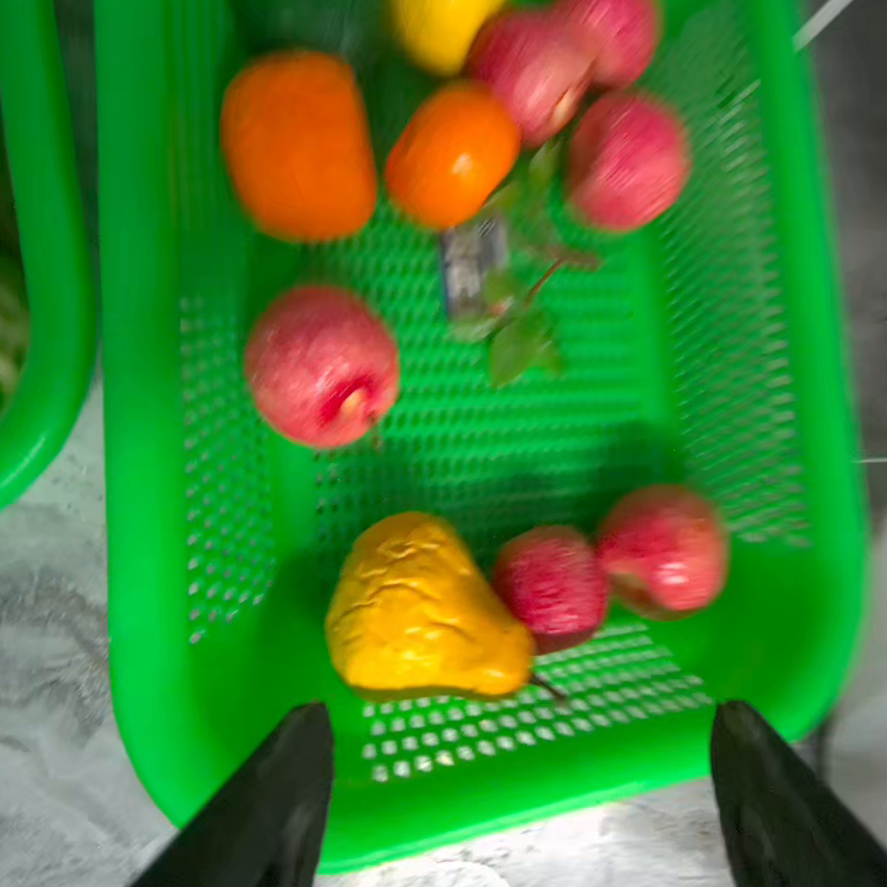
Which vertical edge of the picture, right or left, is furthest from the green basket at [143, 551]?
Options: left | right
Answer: right
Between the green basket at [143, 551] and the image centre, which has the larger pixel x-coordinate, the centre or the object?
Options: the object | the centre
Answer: the centre
